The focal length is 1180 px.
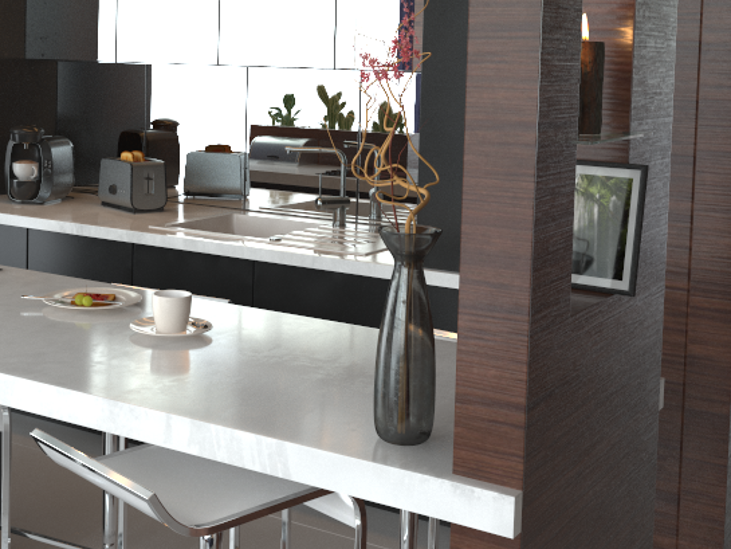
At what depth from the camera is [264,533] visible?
11.5ft

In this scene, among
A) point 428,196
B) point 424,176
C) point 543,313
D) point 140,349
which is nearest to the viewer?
point 543,313

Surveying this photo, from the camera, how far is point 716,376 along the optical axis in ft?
9.88

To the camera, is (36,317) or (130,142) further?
(130,142)

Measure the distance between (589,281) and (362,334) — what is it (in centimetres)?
68

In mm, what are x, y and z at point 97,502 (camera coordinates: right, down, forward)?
(-816, 688, 3648)

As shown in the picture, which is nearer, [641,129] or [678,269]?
[641,129]

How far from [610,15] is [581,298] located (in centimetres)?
49

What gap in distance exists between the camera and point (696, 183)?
9.70ft

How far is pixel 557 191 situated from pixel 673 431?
148cm

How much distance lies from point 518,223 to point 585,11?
1.48 feet

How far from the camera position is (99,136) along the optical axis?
4.88 m

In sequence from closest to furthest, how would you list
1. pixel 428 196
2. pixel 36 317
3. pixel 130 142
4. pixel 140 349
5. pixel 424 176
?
pixel 428 196 < pixel 140 349 < pixel 36 317 < pixel 424 176 < pixel 130 142

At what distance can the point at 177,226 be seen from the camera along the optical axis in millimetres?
4147

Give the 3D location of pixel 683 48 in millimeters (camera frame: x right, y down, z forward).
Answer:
(770, -550, 2921)

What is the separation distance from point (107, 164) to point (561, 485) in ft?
9.61

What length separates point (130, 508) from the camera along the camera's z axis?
11.9 feet

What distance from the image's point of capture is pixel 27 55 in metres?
4.76

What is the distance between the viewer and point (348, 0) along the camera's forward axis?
4020 mm

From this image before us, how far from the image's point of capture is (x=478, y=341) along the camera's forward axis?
1.77 meters

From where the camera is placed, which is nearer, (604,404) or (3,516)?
(604,404)

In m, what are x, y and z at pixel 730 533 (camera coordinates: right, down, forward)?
(0.89, 0.63, 3.13)

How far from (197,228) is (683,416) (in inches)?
74.2
